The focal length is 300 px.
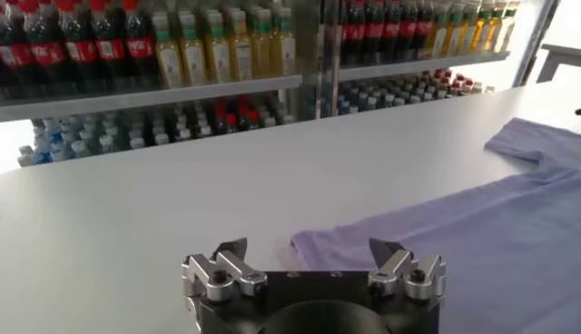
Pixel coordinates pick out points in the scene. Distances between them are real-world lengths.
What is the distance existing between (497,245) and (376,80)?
1.204m

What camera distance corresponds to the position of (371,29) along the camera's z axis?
3.350 feet

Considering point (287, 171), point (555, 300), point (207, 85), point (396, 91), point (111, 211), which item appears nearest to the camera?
point (555, 300)

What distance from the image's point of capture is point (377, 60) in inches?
42.75

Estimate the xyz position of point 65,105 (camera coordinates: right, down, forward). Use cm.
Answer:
(-59.4, -17.5, 78.4)

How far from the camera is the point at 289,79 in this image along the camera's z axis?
0.965 meters

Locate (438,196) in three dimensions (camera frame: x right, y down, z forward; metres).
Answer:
(0.169, 0.028, 0.340)

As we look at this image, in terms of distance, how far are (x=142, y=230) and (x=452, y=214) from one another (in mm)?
315

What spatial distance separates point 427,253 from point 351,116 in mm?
305

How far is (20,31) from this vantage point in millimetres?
706

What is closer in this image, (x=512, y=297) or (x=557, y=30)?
(x=512, y=297)

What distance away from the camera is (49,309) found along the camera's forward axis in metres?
0.222

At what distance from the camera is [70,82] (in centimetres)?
79.3

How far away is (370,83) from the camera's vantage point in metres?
1.341

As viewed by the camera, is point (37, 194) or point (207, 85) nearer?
point (37, 194)

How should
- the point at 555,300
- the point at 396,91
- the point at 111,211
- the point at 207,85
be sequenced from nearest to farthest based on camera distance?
1. the point at 555,300
2. the point at 111,211
3. the point at 207,85
4. the point at 396,91

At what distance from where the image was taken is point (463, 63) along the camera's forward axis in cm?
120.2

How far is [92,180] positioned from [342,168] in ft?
1.017

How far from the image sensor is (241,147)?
0.431 metres

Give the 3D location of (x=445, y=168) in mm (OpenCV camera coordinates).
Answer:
(202, -5, 388)

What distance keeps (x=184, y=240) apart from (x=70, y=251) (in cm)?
10.1

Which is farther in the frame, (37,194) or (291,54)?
(291,54)

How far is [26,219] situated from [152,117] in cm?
84.5
